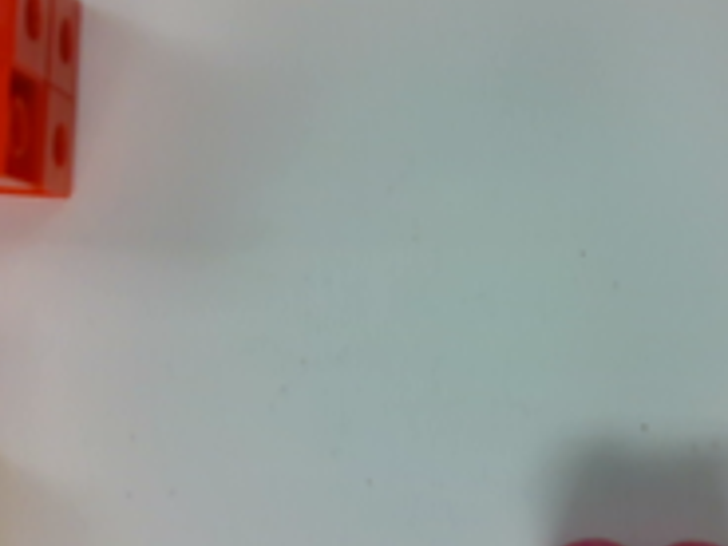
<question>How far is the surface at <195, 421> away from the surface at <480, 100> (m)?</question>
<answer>~0.084 meters</answer>
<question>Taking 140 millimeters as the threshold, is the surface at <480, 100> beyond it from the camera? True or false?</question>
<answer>true</answer>
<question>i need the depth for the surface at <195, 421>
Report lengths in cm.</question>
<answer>~23.9 centimeters</answer>
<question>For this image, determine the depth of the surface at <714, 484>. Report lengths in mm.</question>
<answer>~236 millimeters</answer>
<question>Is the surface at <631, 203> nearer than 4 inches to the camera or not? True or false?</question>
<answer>false</answer>
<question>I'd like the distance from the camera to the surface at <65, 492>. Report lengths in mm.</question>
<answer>~239 millimeters</answer>
